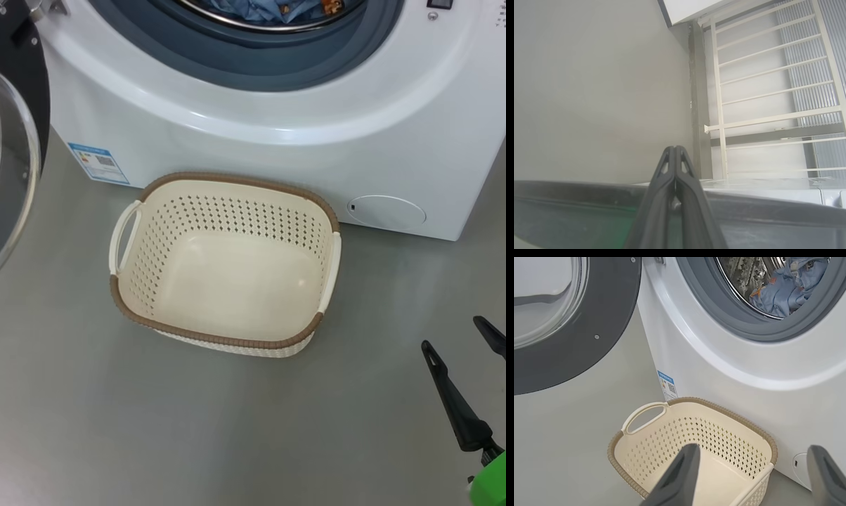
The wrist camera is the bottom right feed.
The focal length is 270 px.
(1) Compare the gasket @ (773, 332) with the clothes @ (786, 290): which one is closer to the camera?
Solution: gasket
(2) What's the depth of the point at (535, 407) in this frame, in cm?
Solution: 93.3
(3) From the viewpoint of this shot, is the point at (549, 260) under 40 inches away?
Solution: Yes
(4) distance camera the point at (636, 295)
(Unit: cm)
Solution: 53.6
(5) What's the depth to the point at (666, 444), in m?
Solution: 0.635
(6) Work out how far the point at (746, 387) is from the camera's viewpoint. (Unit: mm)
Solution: 483
